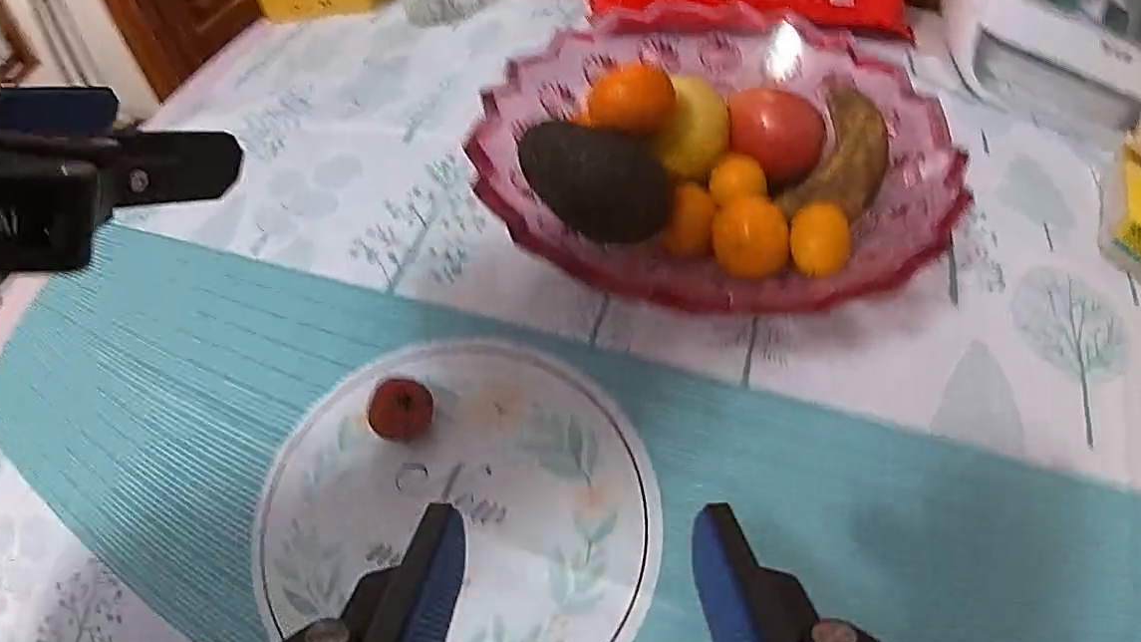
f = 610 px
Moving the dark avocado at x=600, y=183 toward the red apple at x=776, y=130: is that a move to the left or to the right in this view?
Right
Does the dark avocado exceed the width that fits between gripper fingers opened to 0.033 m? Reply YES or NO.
YES
